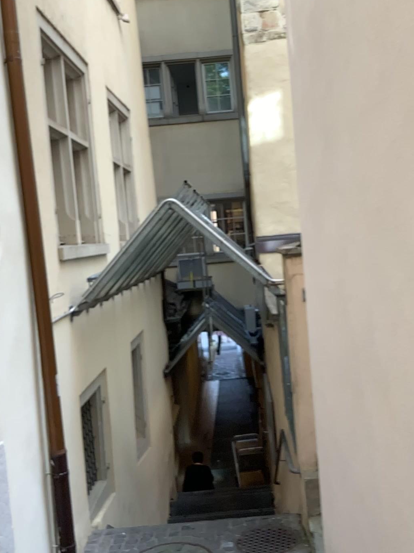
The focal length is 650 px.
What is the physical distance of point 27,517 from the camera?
385 centimetres

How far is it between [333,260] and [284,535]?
3.10 m

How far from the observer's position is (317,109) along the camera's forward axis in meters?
2.72

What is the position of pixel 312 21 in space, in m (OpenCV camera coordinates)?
(0.45, -1.08, 2.72)

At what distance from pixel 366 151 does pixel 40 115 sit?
317 cm

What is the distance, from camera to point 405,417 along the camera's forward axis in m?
1.66

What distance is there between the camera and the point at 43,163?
4.49 meters

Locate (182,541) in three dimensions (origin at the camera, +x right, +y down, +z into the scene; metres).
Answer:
(-0.19, 2.03, 5.01)

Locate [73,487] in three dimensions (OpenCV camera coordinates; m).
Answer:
(-0.94, 1.49, 4.65)

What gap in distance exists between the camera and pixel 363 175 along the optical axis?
1934mm

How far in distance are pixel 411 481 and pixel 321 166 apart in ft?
4.80

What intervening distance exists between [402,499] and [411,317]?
562mm

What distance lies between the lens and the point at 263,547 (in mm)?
4634

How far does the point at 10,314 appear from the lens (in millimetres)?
4033

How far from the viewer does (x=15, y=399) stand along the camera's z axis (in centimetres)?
396

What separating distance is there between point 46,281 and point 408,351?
3.26 m

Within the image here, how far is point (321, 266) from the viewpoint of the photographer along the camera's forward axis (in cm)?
292
